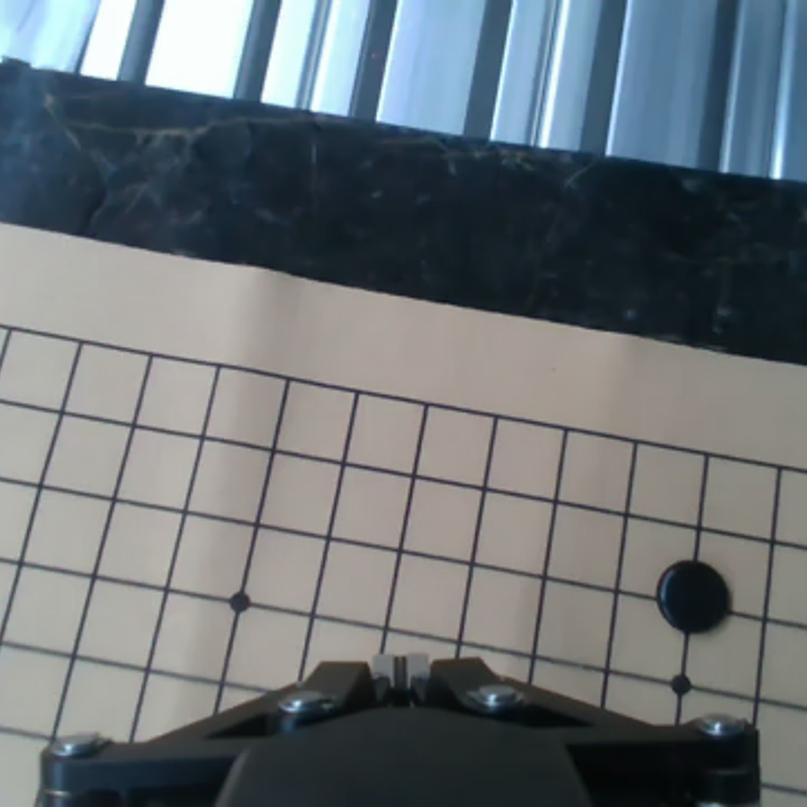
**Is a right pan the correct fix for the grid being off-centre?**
no

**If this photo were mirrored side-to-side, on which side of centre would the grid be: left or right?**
right

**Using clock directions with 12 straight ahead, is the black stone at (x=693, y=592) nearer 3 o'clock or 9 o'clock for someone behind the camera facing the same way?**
3 o'clock

